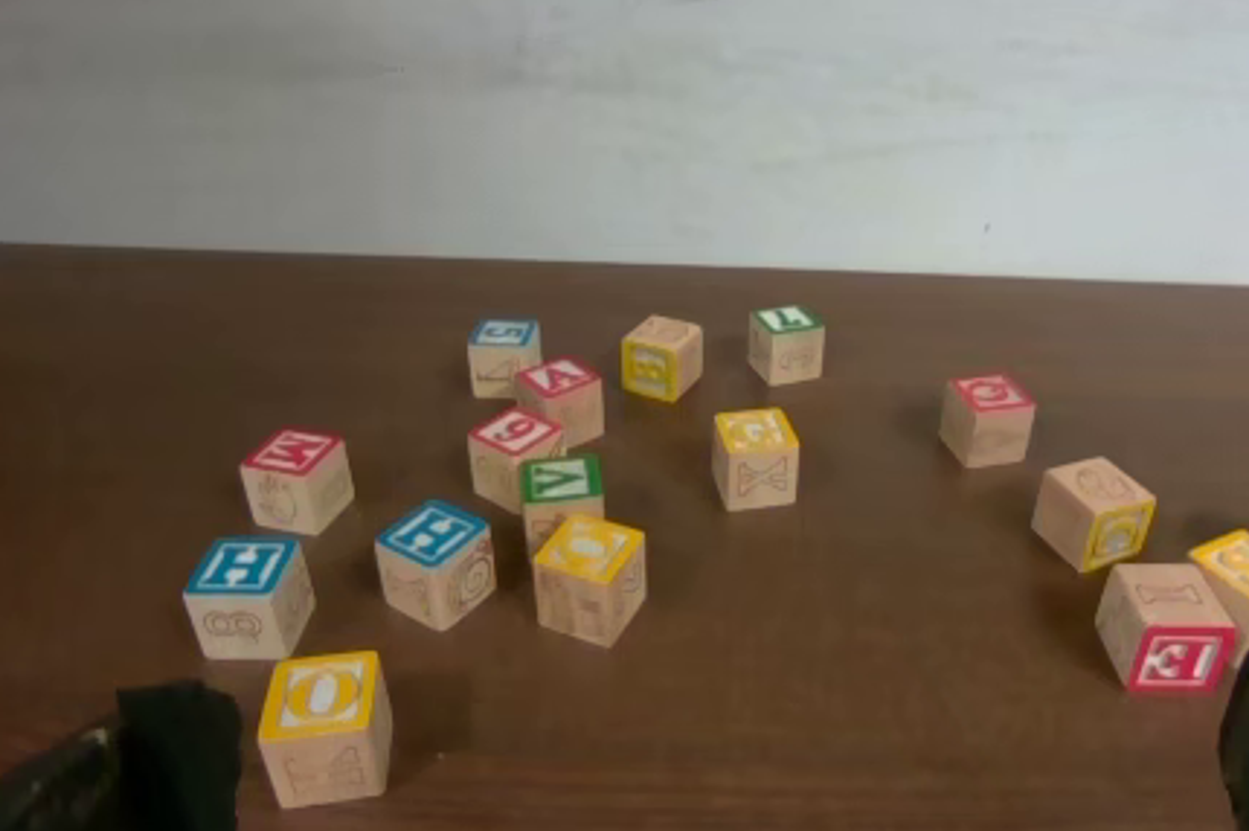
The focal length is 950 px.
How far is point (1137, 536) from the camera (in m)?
0.370
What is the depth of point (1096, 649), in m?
0.335
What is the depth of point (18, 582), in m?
0.355
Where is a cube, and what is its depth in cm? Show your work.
Position in the image: (251, 579)
Opposite edges: (184, 598), (315, 598)
Size in the image = 315 − 184 = 131 px
Actual size ≈ 4.2 cm
Distance from the camera = focal length × actual size / size in the image = 950 × 4.2 / 131 = 30.5 cm
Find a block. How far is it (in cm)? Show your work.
Position in the image: (329, 698)
Opposite edges: (317, 659), (333, 800)
Size in the image = √((333 − 317)² + (800 − 659)²) = 142 px
Actual size ≈ 4.1 cm
Distance from the camera = focal length × actual size / size in the image = 950 × 4.1 / 142 = 27.4 cm
